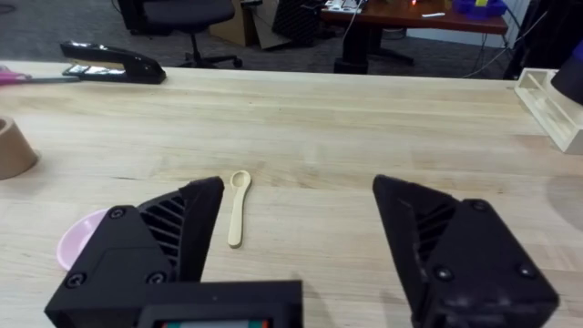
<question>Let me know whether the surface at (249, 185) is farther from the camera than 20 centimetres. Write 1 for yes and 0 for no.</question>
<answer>1</answer>
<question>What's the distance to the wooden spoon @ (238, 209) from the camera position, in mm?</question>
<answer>About 371 millimetres</answer>
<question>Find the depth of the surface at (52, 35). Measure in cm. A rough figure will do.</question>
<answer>About 312 centimetres</answer>
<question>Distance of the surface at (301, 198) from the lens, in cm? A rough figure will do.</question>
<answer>About 39 centimetres</answer>
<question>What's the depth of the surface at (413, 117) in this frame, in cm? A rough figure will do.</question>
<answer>About 53 centimetres</answer>
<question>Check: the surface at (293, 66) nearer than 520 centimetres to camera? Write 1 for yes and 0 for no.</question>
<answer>1</answer>
